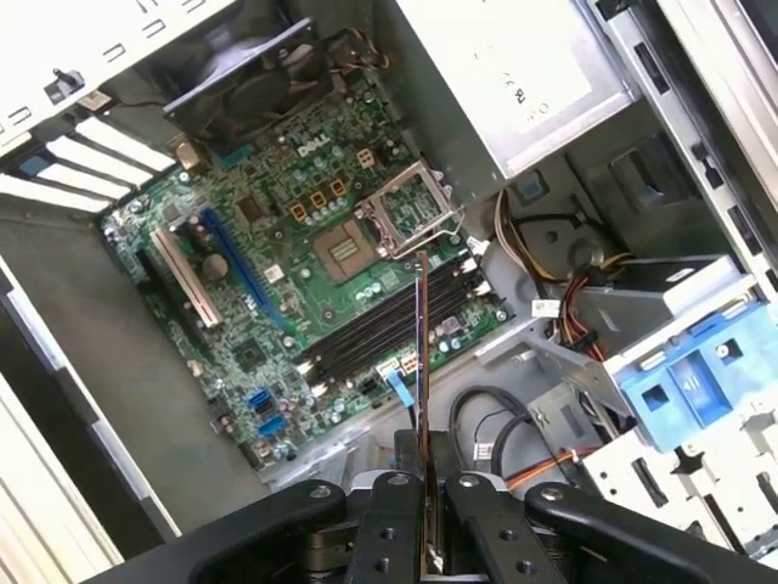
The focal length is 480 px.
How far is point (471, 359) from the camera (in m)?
0.41
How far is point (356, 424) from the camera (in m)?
0.41
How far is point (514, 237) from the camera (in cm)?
38.5
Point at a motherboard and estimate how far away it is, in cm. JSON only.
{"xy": [269, 254], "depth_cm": 38.7}
